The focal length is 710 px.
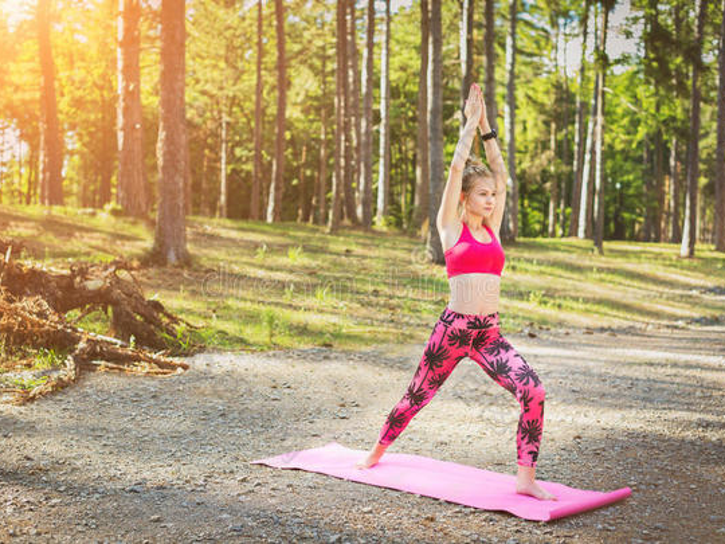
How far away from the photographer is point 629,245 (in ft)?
113

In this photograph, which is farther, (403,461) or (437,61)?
(437,61)

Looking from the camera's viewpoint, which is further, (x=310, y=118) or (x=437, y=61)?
(x=310, y=118)

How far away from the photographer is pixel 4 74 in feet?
122

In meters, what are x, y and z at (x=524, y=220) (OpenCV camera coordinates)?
(14.72, -4.64, 65.02)

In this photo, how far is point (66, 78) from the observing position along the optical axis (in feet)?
114

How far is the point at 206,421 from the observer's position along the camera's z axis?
7089mm

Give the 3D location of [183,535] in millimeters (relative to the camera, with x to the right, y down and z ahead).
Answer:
(-1052, 1544, 4182)

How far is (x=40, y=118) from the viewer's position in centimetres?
3678

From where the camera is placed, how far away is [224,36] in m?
32.2

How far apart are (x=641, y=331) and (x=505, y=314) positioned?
2805 millimetres

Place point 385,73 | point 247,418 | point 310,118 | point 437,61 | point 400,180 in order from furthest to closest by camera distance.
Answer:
point 400,180, point 310,118, point 385,73, point 437,61, point 247,418

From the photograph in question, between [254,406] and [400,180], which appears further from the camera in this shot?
[400,180]

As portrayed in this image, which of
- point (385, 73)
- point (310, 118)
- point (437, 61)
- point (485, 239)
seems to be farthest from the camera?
point (310, 118)

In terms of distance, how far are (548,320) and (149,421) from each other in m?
10.4

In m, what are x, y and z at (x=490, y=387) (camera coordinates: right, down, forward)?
(1.66, 1.50, 9.28)

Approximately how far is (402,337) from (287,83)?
85.7 feet

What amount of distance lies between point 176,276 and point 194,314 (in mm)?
3055

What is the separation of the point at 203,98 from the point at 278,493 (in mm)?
30843

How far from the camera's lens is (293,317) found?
12938 mm

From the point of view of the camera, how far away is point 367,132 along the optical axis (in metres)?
28.8

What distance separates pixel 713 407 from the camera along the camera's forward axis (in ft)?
26.5

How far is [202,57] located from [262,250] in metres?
17.9
